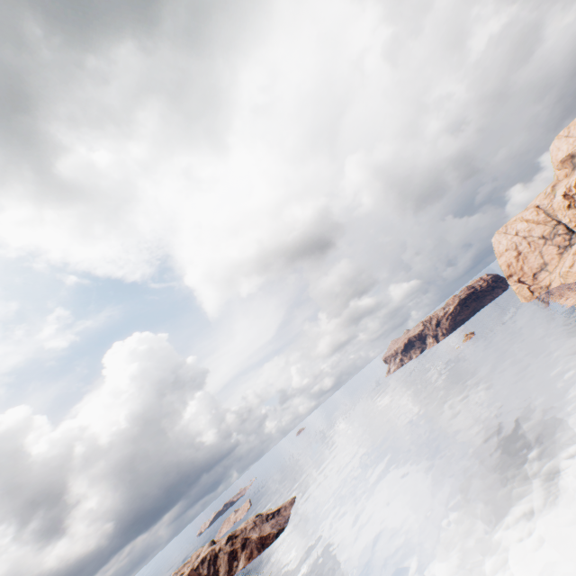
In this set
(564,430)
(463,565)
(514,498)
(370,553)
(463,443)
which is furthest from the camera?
(463,443)

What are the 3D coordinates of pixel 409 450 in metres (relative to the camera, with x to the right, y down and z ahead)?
(32.57, 43.71, 77.50)

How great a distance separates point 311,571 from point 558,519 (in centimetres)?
5185

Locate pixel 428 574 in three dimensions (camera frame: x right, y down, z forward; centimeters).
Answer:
(1923, 3913, 3931)

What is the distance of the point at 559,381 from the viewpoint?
180 feet

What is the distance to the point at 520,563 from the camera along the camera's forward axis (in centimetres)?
3177

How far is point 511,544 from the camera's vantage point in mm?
34438

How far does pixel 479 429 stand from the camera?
200 feet

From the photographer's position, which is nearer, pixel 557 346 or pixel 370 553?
pixel 370 553

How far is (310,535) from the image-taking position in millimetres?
77500

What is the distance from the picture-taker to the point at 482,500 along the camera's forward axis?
43.5 metres

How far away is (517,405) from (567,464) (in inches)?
869

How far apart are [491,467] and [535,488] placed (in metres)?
10.3

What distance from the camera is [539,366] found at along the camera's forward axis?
64.7 meters

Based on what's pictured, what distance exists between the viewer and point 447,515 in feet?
152

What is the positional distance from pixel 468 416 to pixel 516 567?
4186cm

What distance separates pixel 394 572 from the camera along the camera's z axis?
44.1 meters

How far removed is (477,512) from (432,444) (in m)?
30.0

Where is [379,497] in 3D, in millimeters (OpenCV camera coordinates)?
(21470, 49179, 67688)

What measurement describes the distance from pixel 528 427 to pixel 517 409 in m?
7.92

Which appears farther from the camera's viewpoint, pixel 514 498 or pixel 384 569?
pixel 384 569

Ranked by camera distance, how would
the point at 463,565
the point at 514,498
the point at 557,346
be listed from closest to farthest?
1. the point at 463,565
2. the point at 514,498
3. the point at 557,346
